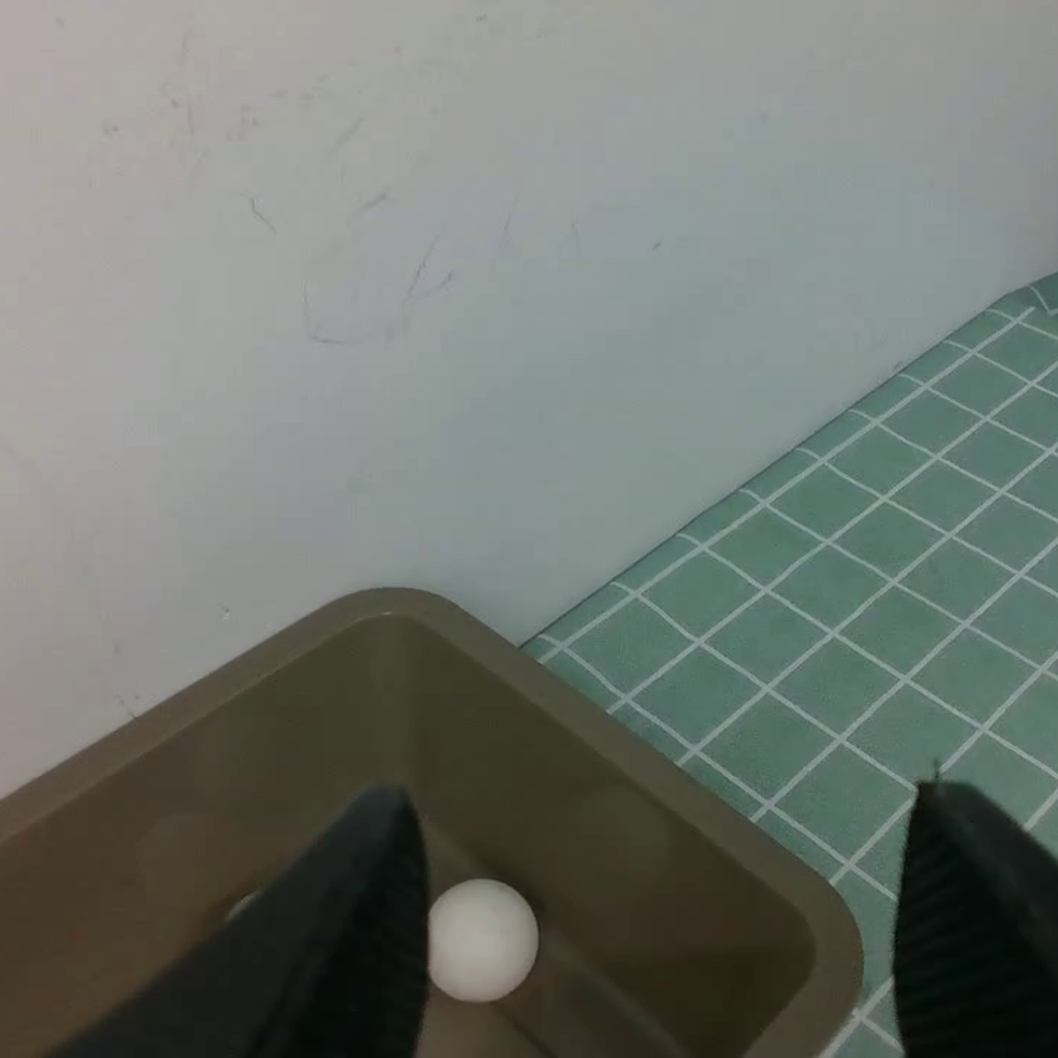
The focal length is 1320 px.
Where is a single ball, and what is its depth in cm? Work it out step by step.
Pixel: (482, 939)
Opposite edges: (484, 877), (484, 1002)
Size in pixels = 1002 - 877 = 125 px
Physical size ~ 4.0 cm
Depth = focal length * physical size / size in pixels = 1320 * 4.0 / 125 = 42.2 cm
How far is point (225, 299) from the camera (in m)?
0.381
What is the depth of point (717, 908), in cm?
41.2
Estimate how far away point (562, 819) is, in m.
0.454
